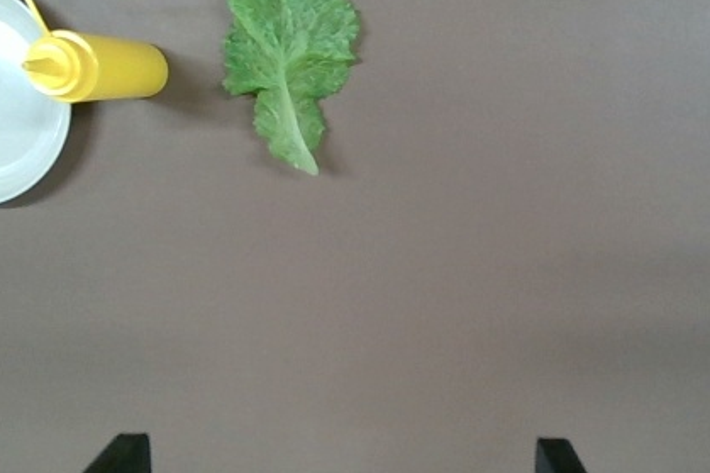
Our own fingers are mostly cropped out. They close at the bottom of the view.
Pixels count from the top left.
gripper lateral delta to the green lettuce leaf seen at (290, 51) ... left by 7 cm
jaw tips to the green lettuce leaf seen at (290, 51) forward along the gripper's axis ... 40 cm
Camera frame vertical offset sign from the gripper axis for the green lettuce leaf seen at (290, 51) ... up
